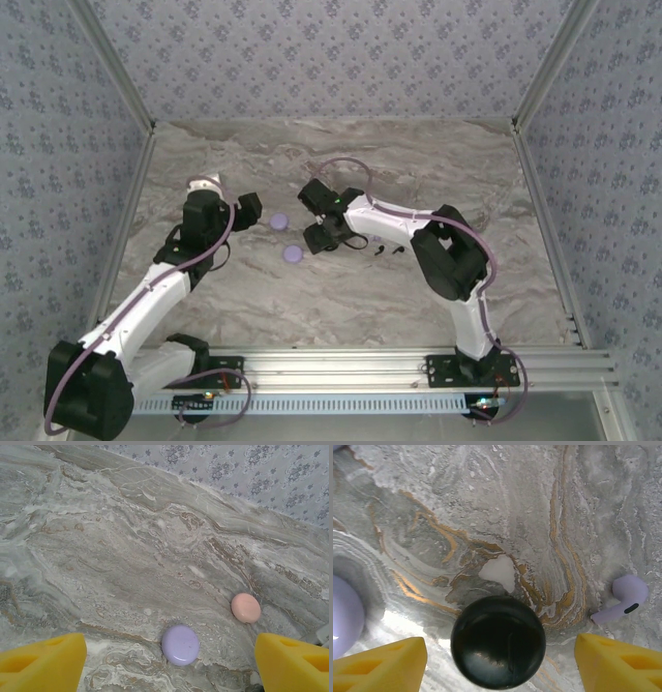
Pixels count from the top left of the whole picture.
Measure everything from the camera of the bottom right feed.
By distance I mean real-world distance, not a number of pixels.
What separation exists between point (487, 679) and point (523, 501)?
3.62 inches

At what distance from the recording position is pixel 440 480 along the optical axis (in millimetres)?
105

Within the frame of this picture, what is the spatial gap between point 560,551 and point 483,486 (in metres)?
0.05

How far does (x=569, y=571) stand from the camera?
112 millimetres

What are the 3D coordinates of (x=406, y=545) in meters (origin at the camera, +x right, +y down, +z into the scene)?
(-0.050, -0.013, 0.109)

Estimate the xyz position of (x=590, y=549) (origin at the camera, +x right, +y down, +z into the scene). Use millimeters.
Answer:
(51, -10, 110)

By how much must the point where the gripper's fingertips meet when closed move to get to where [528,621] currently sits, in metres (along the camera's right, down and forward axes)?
(0.014, -0.010, 0.003)

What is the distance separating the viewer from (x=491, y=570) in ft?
0.37

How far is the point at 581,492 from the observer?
0.11m

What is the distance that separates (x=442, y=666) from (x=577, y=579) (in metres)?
0.09

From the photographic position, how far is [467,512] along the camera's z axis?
0.11m

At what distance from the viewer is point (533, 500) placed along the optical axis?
10.6cm

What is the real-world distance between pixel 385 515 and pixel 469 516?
0.149ft

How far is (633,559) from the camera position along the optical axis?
0.364 feet

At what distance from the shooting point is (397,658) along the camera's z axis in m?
0.07

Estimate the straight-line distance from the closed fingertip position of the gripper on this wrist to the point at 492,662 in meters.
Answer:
0.01

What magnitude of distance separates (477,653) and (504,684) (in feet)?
0.07

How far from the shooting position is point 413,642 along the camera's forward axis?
0.08 m

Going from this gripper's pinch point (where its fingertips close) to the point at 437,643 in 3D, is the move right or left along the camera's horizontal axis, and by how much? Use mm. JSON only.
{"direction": "left", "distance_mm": 37}

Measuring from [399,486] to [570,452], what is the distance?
0.09 m

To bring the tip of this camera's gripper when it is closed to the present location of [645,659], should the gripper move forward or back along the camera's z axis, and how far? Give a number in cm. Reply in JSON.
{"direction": "back", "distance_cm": 2.4}

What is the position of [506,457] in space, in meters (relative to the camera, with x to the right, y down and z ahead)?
(0.004, -0.057, 0.103)
